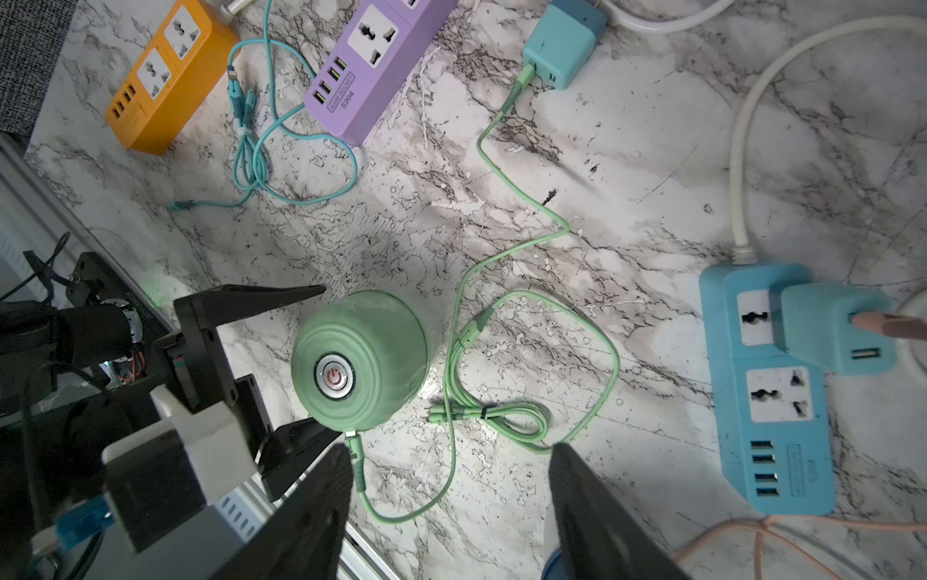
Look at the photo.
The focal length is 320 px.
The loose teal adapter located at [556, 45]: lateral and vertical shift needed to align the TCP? Right 7 centimetres, then up 13 centimetres
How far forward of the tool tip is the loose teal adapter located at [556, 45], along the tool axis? 22 centimetres
